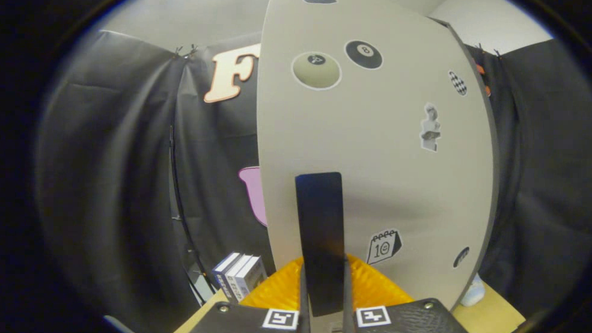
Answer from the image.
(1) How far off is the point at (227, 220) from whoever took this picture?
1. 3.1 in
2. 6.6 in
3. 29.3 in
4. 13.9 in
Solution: 3
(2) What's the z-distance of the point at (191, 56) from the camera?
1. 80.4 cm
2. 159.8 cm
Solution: 1
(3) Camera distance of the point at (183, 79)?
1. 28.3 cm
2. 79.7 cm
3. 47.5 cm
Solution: 2
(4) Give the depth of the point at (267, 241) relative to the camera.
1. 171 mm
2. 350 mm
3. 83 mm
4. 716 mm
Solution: 4
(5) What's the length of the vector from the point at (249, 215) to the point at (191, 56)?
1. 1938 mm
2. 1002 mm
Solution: 2
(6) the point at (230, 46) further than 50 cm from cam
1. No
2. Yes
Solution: 2
